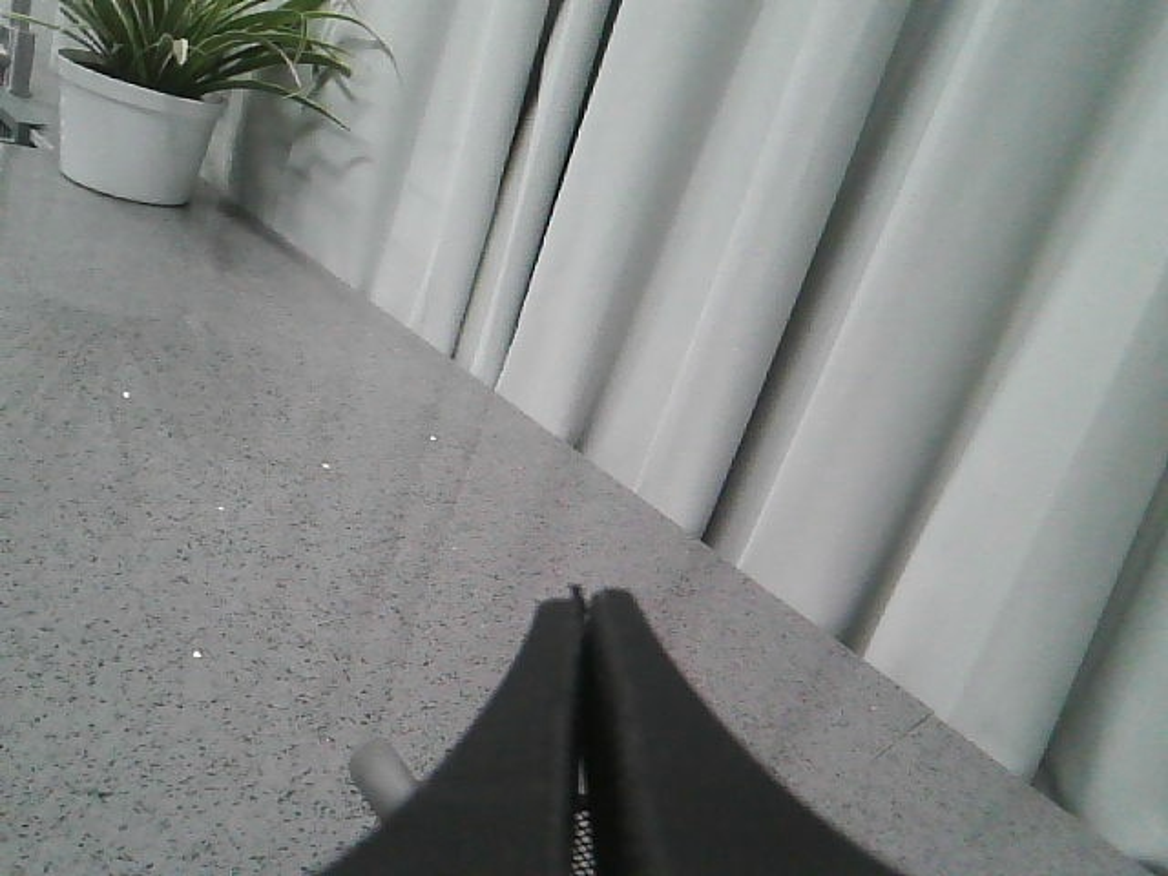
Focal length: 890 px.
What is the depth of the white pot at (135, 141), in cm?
100.9
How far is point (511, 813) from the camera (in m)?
0.068
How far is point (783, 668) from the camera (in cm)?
59.8
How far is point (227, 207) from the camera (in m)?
1.145
